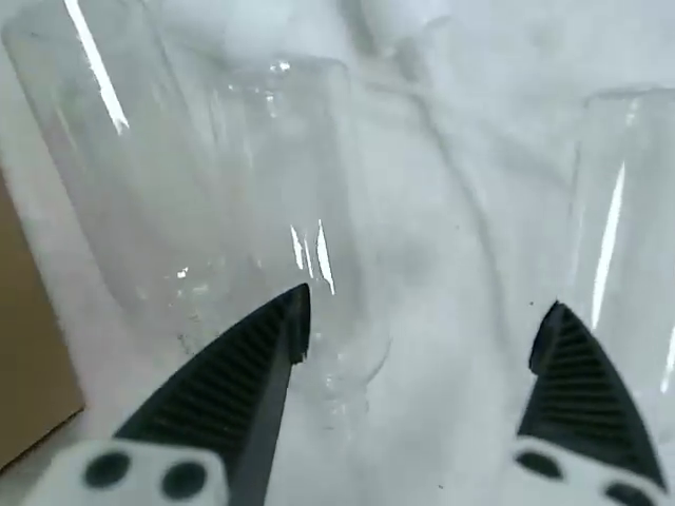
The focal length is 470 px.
Give me the range from the camera to the surface at (x=601, y=237).
15.9 cm
What's the range from the camera to the surface at (x=513, y=286)?
16.4 cm
Looking at this photo, what's the depth of the surface at (x=391, y=366)?
17.1 cm
Depth reading at the surface at (x=406, y=280)?
16.7 cm
distance camera the surface at (x=522, y=234)
16.1 cm
How far into the scene is the surface at (x=508, y=283), counting from the camera?
16.4 cm
Please report the distance between the lens and the surface at (x=518, y=250).
16.2 cm
